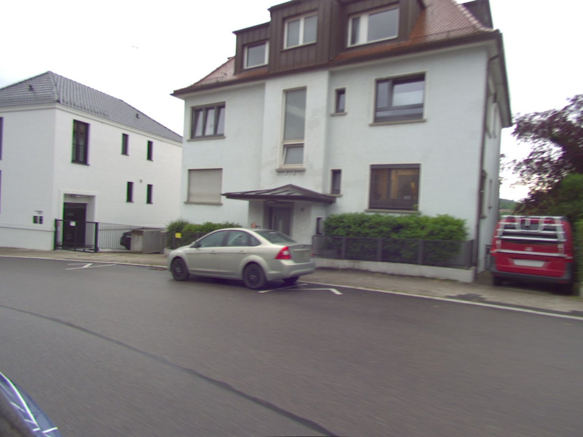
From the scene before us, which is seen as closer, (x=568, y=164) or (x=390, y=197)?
(x=390, y=197)

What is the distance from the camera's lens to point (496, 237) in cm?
933

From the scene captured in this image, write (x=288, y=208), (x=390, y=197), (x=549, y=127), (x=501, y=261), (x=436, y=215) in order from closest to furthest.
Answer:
(x=501, y=261) → (x=436, y=215) → (x=390, y=197) → (x=288, y=208) → (x=549, y=127)

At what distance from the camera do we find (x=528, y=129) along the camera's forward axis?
16499 mm

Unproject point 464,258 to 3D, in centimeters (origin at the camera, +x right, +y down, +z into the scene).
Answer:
(536, 119, 1101)

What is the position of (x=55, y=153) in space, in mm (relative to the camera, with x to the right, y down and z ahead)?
(-12304, -3288, 19629)

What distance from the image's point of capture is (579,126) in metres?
14.8

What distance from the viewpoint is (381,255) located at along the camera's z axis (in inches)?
494

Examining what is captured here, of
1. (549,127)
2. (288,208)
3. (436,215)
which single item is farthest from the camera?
(549,127)

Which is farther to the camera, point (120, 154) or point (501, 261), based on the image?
point (120, 154)

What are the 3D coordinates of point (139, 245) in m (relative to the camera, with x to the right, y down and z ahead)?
(-8.37, 1.42, 20.47)

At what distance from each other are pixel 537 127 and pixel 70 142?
77.5ft

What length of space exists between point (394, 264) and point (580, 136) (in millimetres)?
10935

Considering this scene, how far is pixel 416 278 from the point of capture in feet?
34.2

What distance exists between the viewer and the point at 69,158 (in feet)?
66.8

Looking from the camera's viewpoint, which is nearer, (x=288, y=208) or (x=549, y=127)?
(x=288, y=208)

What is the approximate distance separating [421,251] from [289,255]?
4.69m

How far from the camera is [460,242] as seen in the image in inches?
404

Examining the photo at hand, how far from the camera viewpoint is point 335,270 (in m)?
12.3

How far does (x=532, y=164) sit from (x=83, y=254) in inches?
961

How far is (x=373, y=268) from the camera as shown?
11.6 meters

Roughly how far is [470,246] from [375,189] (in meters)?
3.69

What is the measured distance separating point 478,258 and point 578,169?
10922 mm
